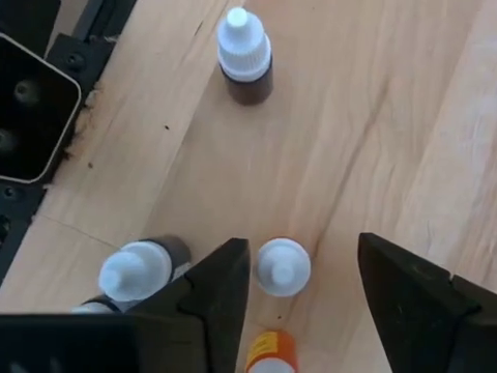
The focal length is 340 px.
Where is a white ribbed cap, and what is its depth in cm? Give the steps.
Location: (284, 259)
Opposite edges: (283, 238), (283, 295)
Size in the image = 295 - 238 = 57 px
Real size ≈ 1.5 cm
Depth = focal length × real size / size in the image = 340 × 1.5 / 57 = 8.9 cm
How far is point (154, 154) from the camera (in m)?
0.14
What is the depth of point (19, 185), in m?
0.12
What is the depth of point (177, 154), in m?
0.14
